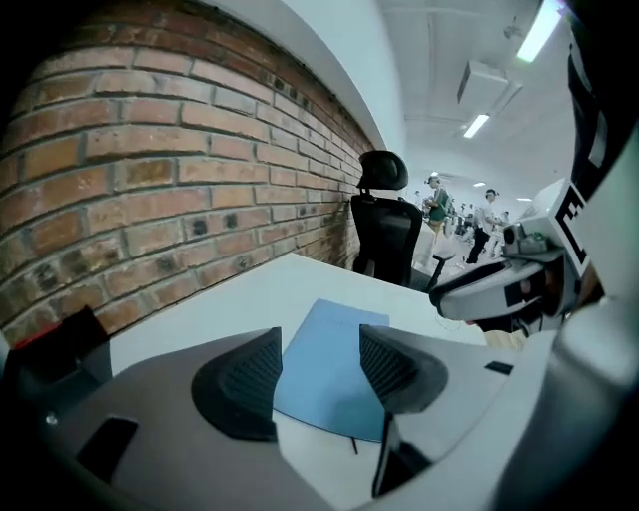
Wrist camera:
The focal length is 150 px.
Question: Compare the spot at pixel (398, 179) with the spot at pixel (417, 186): which one is closer to the camera?
A: the spot at pixel (417, 186)
B: the spot at pixel (398, 179)
Answer: B

Question: is the spot at pixel (357, 180) behind the spot at pixel (289, 356) depth-wise
A: No
B: Yes
Answer: B

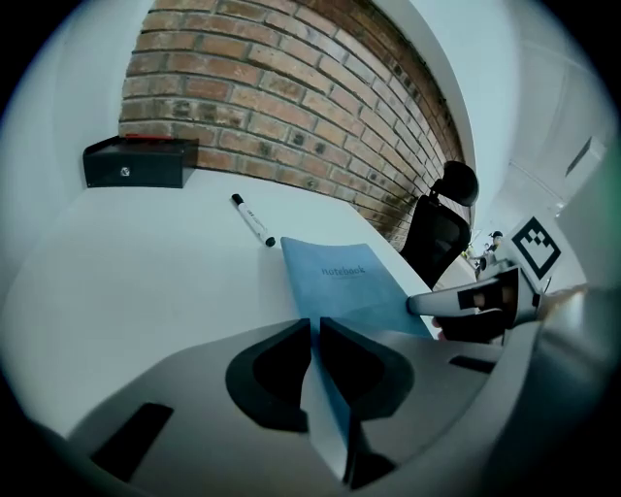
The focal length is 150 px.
Question: Compare the spot at pixel (273, 184) with the spot at pixel (404, 243): which one is closer to the camera?
A: the spot at pixel (404, 243)
B: the spot at pixel (273, 184)
Answer: B

Question: is the spot at pixel (427, 322) behind the spot at pixel (312, 178) depth-wise
A: Yes
B: No
Answer: B

